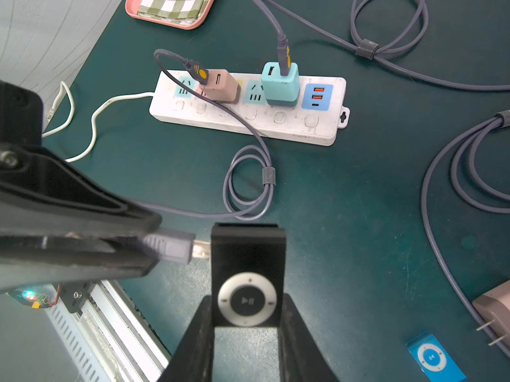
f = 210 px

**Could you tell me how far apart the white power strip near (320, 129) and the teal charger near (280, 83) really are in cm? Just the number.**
7.3

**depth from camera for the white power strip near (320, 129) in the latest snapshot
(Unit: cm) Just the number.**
27.7

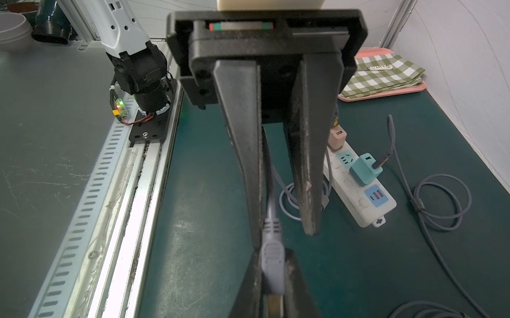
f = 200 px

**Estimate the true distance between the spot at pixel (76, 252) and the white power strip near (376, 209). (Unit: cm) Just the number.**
49.7

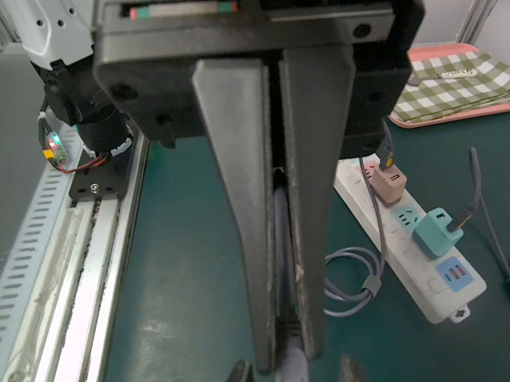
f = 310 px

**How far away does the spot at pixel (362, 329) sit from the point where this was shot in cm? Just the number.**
34.4

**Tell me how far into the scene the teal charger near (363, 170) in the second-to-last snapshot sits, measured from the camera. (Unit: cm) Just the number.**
35.9

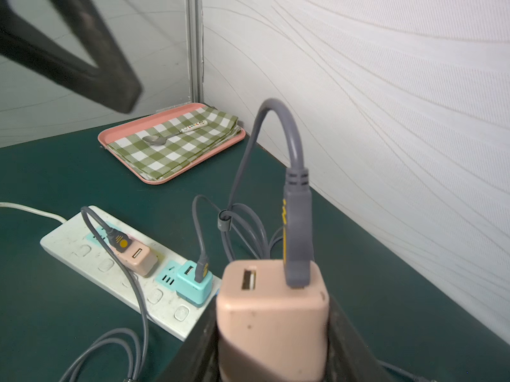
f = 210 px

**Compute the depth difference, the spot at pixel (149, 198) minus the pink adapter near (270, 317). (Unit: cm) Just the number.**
37.5

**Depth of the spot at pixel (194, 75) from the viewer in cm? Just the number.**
70.9

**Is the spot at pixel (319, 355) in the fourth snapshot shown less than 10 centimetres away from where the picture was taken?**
Yes

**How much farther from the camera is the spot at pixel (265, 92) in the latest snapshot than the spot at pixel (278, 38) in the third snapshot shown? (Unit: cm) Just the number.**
50.6

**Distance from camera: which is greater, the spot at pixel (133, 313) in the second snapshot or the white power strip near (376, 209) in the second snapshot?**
white power strip near (376, 209) in the second snapshot

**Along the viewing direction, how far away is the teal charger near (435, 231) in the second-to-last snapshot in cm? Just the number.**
33.6

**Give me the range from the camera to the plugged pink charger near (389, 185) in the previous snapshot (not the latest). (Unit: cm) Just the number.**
37.4

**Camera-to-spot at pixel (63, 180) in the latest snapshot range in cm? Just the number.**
44.2

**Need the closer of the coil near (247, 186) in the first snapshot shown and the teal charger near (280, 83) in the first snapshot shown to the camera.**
teal charger

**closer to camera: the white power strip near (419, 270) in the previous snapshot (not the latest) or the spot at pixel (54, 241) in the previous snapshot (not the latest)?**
white power strip near (419, 270) in the previous snapshot (not the latest)

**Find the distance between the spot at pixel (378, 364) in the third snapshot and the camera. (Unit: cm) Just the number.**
32.1

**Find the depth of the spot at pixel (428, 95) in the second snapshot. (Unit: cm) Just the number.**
60.7

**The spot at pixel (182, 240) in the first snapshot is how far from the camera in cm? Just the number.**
8.3

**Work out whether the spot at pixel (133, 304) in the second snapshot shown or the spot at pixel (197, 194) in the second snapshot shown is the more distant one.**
spot at pixel (197, 194) in the second snapshot shown

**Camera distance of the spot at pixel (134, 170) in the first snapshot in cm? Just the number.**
38.2

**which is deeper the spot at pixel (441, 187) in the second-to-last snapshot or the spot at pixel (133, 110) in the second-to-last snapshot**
spot at pixel (441, 187) in the second-to-last snapshot

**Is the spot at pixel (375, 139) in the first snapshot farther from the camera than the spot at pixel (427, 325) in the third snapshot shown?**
No

